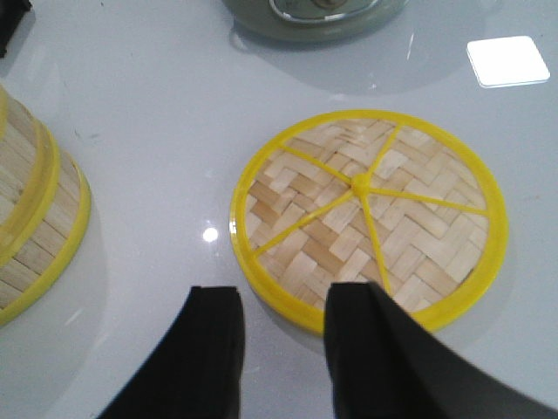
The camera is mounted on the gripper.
the point at (x=29, y=22) vs the point at (x=471, y=331) nearer camera = the point at (x=471, y=331)
the point at (x=207, y=188) vs the point at (x=439, y=386) nearer camera = the point at (x=439, y=386)
the point at (x=462, y=285) vs the point at (x=96, y=168) nearer camera = the point at (x=462, y=285)
distance between the point at (x=439, y=386) and the point at (x=207, y=188) = 13.8 inches
the point at (x=464, y=185) camera depth = 13.5 inches
Euclidean distance the point at (x=29, y=22) to the point at (x=96, y=168) = 12.6 inches
